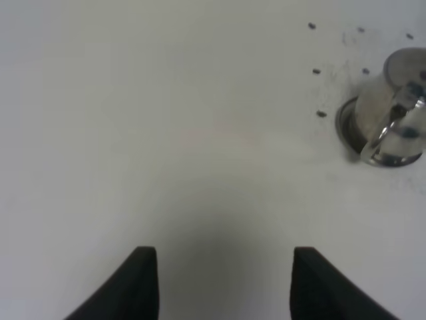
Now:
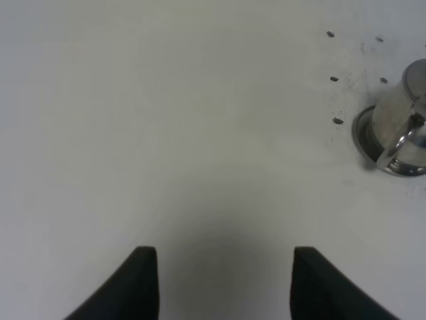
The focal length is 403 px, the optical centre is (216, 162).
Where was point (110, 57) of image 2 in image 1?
[88, 56]
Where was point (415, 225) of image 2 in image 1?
[401, 216]
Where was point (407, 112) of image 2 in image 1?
[389, 103]
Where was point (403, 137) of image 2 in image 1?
[385, 128]
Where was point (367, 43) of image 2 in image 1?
[349, 33]
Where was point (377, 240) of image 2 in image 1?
[363, 232]
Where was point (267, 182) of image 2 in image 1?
[252, 178]
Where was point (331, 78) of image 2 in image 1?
[313, 70]
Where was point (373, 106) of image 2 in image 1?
[356, 97]
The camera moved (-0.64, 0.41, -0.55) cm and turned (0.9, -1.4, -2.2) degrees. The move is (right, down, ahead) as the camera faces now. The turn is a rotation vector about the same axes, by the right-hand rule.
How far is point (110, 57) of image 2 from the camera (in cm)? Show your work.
In image 1: (88, 56)
Lens distortion: small
Corrected for the turn = (88, 56) rotated by (-0.9, 1.4, 2.2) degrees = (103, 59)
Parallax in x = 103 - 110 = -7 px, too small to triangulate
Estimated depth ≈ 46.5 cm
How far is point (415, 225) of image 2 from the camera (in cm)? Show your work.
In image 1: (401, 216)
Lens distortion: small
Corrected for the turn = (401, 216) rotated by (-0.9, 1.4, 2.2) degrees = (411, 230)
Parallax in y = 230 - 225 = 5 px, too small to triangulate
Estimated depth ≈ 38.8 cm
